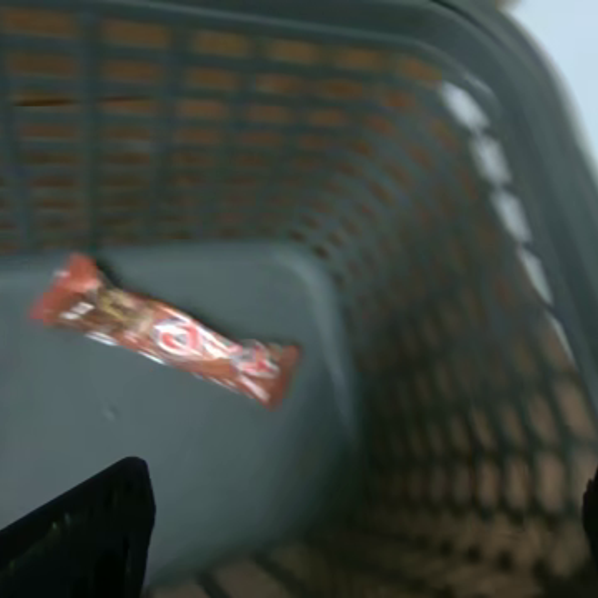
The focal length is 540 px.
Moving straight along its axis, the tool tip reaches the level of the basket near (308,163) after 28 centimeters.
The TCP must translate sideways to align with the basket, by 4 centimeters left.
